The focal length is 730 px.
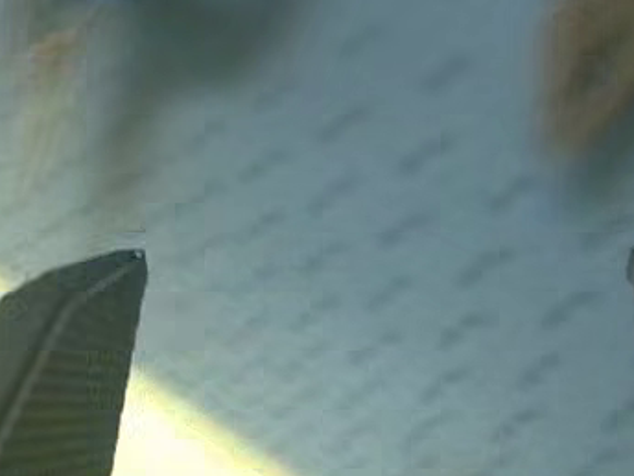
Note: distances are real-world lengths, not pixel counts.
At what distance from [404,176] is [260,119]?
0.044 metres

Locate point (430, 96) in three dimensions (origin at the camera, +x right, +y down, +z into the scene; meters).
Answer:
(0.027, -0.033, 0.171)

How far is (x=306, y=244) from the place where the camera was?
0.220m

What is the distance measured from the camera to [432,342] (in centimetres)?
21.3

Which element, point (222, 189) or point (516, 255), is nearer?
point (516, 255)

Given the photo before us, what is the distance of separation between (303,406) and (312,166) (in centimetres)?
9.8

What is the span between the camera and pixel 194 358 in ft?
0.924

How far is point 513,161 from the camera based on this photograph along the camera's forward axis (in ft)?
0.552

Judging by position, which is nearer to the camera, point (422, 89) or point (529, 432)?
point (422, 89)

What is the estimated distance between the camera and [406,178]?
0.188 m

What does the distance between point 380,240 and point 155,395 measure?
0.494 ft

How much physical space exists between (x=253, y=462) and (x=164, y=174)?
12.7 cm

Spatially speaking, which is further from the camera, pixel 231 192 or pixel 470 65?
pixel 231 192

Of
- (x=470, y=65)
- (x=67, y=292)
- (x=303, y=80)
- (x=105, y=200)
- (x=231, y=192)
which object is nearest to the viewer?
(x=67, y=292)

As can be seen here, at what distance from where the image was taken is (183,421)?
0.308 meters

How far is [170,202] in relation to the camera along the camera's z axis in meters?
0.242

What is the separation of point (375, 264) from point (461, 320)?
2.8 cm

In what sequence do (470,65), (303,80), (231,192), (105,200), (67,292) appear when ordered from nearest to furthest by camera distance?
(67,292)
(470,65)
(303,80)
(231,192)
(105,200)

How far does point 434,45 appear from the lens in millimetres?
164

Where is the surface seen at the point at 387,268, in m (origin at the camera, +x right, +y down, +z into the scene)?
(0.020, 0.009, 0.208)

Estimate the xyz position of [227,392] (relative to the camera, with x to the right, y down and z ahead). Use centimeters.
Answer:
(-3.4, 5.8, 28.1)

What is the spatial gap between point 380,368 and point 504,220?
7.3 centimetres

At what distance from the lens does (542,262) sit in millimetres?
179
